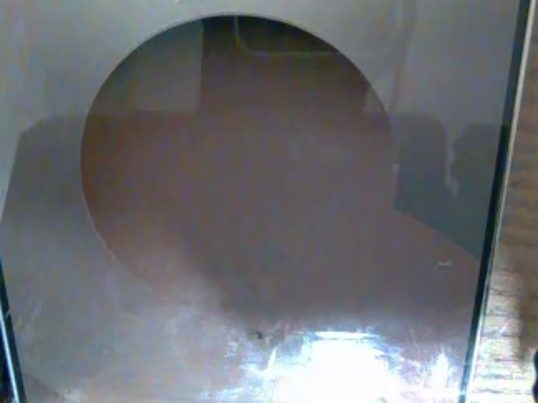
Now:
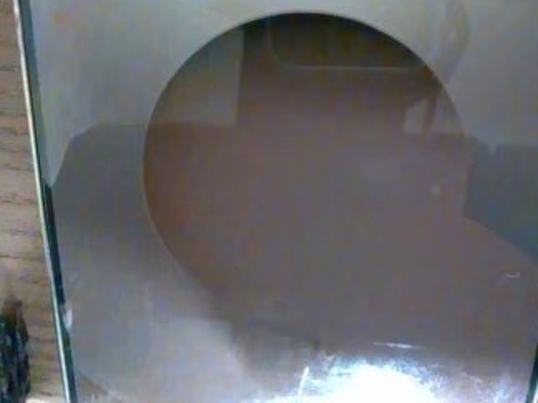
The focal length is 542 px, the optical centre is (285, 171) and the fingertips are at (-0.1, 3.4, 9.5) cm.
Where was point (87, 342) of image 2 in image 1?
[34, 341]
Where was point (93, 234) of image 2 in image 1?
[35, 234]
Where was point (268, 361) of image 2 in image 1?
[214, 355]
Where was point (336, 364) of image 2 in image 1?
[280, 354]
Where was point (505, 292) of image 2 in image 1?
[438, 280]
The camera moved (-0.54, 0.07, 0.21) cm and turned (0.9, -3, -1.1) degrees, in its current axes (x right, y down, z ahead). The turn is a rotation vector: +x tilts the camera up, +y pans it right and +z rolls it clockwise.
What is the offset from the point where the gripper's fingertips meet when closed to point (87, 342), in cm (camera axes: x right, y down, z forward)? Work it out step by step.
Match in image 1: (34, 341)
Lens distortion: small
With the camera's turn undone = (34, 341) rotated by (-0.9, 3, 1.1) degrees = (63, 342)
Parallax in x = 63 − 87 = -24 px
Pixels from centre = 63 − 285 = -222 px
Depth = (focal length × move right − pixels from centre × move ahead) / parallax = (542 × (-0.54) − (-222) × 0.21) / (-24) = (-292.68 − (-46.62)) / (-24) = -246.06 / (-24) = 10.3 cm
Right of the camera = (x − centre x) × depth / focal length = (87 − 285) × 10.3 / 542 = -3.8 cm
Down from the camera = (y − centre y) × depth / focal length = (342 − 171) × 10.3 / 542 = 3.2 cm
From the fingertips = (right, down, depth) − fingertips = (-3.8, 3.2, 10.3) − (-0.1, 3.4, 9.5) = (-3.7, -0.2, 0.8) cm
Between the fingers? maybe
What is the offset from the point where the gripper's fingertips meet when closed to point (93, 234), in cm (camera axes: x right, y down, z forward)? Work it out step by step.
Match in image 1: (35, 234)
Lens distortion: small
With the camera's turn undone = (35, 234) rotated by (-0.9, 3, 1.1) degrees = (67, 237)
Parallax in x = 67 − 93 = -26 px
Pixels from centre = 67 − 285 = -218 px
Depth = (focal length × move right − pixels from centre × move ahead) / parallax = (542 × (-0.54) − (-218) × 0.21) / (-26) = (-292.68 − (-45.78)) / (-26) = -246.9 / (-26) = 9.5 cm
Right of the camera = (x − centre x) × depth / focal length = (93 − 285) × 9.5 / 542 = -3.4 cm
Down from the camera = (y − centre y) × depth / focal length = (234 − 171) × 9.5 / 542 = 1.1 cm
From the fingertips = (right, down, depth) − fingertips = (-3.4, 1.1, 9.5) − (-0.1, 3.4, 9.5) = (-3.3, -2.3, 0.0) cm
Between the fingers? no
